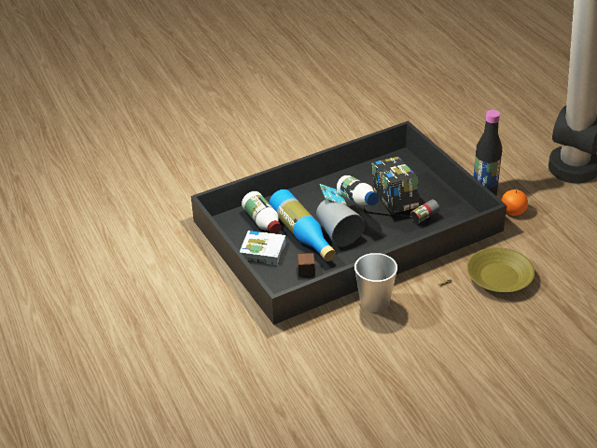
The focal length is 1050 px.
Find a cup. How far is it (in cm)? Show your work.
Position in the image: (375, 281)
Edge pixels: (375, 253), (375, 312)
Apparent span = 312 - 253 = 59 px
True span ~ 12.4 cm
Depth = focal length * true span / apparent span = 1050 * 12.4 / 59 = 220.7 cm
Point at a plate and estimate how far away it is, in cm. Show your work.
Position in the image: (500, 270)
Edge pixels: (467, 269), (534, 269)
Apparent span = 534 - 467 = 67 px
True span ~ 14.3 cm
Depth = focal length * true span / apparent span = 1050 * 14.3 / 67 = 224.1 cm
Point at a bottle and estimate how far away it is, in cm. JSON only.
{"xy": [356, 190], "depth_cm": 236.3}
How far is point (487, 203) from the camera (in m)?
2.425
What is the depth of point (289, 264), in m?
2.344
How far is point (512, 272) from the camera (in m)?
2.305
